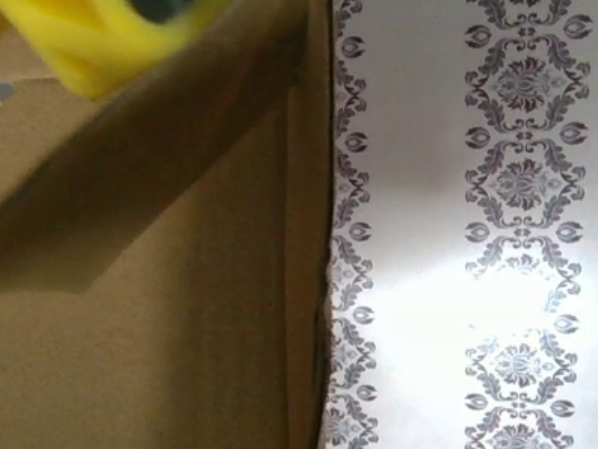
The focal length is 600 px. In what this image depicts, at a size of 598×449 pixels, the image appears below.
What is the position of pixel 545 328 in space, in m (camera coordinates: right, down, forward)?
(0.160, 0.067, 0.378)

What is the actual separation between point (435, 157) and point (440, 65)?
56mm

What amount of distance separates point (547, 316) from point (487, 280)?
0.044 meters

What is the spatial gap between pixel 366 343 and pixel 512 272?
0.366 ft

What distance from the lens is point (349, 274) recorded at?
1.350ft

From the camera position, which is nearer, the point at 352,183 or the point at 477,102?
the point at 477,102

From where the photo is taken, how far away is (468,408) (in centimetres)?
40.3

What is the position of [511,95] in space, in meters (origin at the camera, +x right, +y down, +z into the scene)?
(0.128, -0.077, 0.360)

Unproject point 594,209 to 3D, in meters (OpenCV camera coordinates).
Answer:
(0.179, -0.009, 0.356)

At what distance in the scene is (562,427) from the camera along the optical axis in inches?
15.14

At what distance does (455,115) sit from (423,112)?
0.020 m

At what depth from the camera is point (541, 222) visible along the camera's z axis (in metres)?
0.367

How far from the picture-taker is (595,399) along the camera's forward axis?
1.230 feet

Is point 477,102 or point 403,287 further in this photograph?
point 403,287

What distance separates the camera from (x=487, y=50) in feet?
1.181

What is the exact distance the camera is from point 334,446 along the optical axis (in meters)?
0.440

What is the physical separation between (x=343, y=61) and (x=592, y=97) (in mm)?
151

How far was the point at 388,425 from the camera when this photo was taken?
423mm

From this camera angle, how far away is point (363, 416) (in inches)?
16.85

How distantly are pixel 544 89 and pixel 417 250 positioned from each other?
125mm
